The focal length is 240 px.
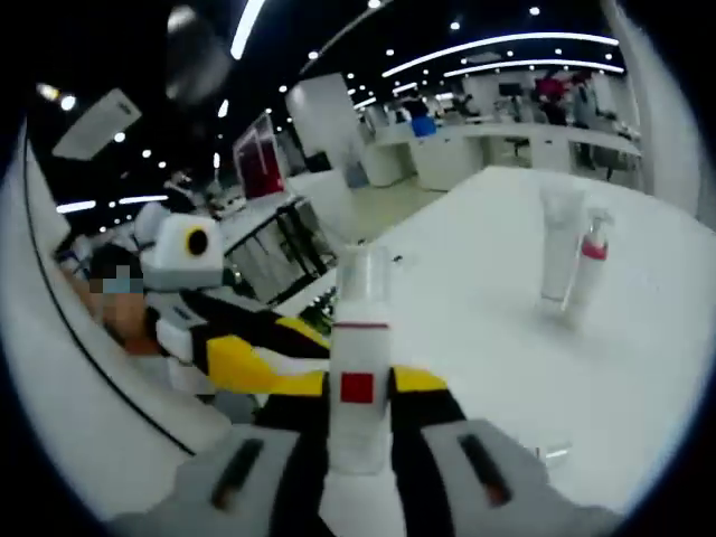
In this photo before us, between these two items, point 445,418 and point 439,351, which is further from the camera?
point 439,351

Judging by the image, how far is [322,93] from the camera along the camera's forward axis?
3639 mm

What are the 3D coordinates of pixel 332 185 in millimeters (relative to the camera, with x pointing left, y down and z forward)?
(233, -704, 1940)

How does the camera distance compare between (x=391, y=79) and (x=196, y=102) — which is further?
(x=391, y=79)

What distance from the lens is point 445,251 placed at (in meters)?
0.48

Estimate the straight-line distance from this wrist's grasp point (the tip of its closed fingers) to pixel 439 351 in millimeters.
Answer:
202

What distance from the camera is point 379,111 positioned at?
182.79 inches

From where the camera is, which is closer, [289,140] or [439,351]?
[439,351]

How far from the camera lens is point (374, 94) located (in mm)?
4456

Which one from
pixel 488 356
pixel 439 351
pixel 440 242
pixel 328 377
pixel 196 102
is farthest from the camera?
pixel 196 102

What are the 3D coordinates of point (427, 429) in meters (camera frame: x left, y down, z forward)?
(-0.023, 0.054, 0.062)

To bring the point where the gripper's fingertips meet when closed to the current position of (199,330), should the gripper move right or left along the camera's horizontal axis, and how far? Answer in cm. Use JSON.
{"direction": "left", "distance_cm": 10.4}

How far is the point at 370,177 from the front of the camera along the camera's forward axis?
12.134ft

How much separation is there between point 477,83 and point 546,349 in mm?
6065

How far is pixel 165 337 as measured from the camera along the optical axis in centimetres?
10.3

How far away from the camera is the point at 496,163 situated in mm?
2580

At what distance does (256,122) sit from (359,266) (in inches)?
24.50

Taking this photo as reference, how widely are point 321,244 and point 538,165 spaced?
7.272ft

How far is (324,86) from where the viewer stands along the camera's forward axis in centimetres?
360.7

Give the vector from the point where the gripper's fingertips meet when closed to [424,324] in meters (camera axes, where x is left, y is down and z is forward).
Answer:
(-0.088, 0.035, 0.216)

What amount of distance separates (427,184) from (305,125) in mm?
2845

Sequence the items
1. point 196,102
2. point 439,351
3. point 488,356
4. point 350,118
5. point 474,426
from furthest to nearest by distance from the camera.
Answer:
point 350,118
point 196,102
point 439,351
point 488,356
point 474,426

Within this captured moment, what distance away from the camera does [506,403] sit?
7.69 inches

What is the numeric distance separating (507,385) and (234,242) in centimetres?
56.3

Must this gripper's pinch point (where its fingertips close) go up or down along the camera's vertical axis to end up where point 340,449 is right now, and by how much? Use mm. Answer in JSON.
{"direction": "down", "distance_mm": 45}

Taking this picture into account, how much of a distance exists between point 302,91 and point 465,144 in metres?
3.27

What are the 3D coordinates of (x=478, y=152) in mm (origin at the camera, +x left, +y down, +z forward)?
(-1413, -1356, 2297)
